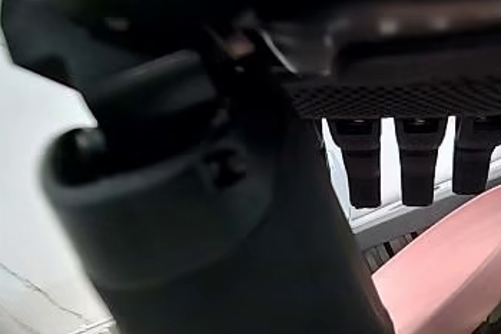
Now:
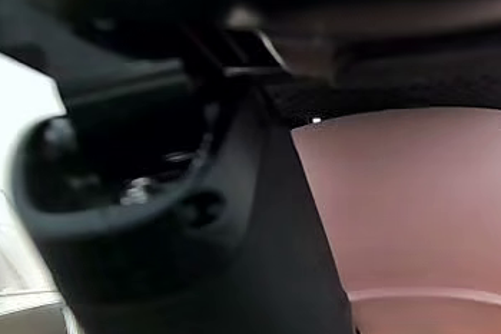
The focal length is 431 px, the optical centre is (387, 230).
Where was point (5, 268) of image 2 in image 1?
[19, 330]
